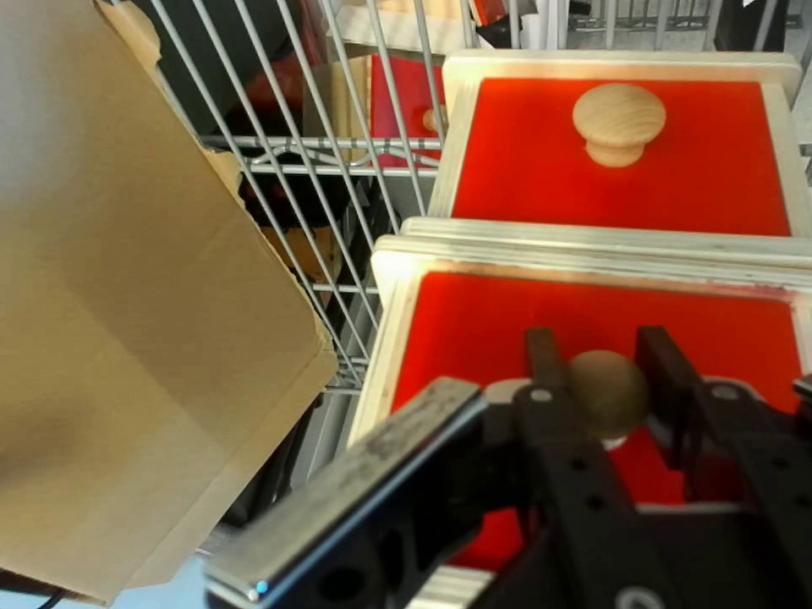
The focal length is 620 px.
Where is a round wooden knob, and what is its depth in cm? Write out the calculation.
Location: (618, 112)
Opposite edges: (589, 154), (641, 87)
Size in the image = √((641 - 589)² + (154 - 87)²) = 85 px
Real size ≈ 3.0 cm
Depth = focal length × real size / size in the image = 620 × 3.0 / 85 = 21.9 cm
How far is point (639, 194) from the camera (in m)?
0.219
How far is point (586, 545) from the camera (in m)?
0.081
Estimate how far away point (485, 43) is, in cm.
64.0
